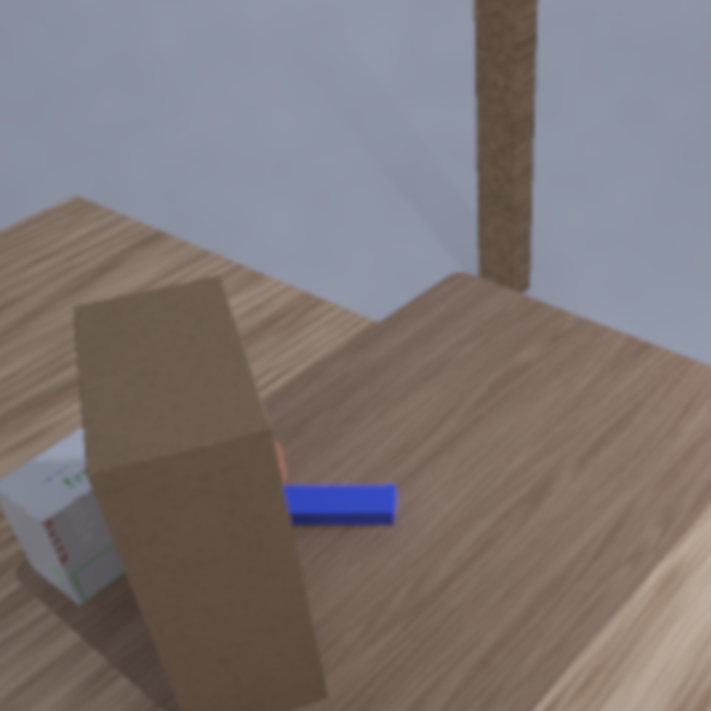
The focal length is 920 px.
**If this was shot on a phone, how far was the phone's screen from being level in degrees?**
approx. 55 degrees

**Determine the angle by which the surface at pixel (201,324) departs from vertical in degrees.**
approx. 90 degrees

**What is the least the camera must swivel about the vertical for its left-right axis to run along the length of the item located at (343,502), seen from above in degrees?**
approx. 6 degrees

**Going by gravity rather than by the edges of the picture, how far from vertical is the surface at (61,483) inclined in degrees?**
approx. 90 degrees

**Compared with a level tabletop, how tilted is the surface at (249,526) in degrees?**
approx. 90 degrees

